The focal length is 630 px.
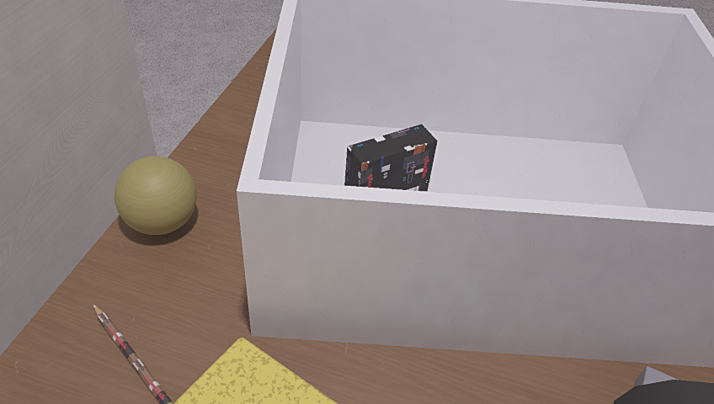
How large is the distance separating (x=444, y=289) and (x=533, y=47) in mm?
308

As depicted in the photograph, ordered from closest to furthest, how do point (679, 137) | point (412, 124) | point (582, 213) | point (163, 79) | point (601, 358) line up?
point (582, 213) < point (601, 358) < point (679, 137) < point (412, 124) < point (163, 79)

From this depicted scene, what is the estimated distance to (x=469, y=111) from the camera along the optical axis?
2.309 ft

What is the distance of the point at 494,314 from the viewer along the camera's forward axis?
0.487 metres

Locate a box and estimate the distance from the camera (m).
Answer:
[392,161], 0.592 m

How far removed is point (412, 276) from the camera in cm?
45.7

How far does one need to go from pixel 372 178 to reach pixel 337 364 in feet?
0.590

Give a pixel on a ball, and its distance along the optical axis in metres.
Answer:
(155,195), 0.543 metres

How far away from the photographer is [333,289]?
1.549ft

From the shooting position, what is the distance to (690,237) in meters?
0.416

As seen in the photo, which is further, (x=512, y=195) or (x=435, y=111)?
(x=435, y=111)

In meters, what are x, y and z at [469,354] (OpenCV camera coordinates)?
(0.094, 0.128, 0.523)

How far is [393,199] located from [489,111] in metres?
0.338

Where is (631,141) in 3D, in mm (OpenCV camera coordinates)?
(310, -68, 708)

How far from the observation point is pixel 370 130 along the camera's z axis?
719 mm

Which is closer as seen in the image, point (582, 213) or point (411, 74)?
point (582, 213)

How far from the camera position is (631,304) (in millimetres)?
471

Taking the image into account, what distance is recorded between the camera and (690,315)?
0.478 m

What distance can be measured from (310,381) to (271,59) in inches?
10.29
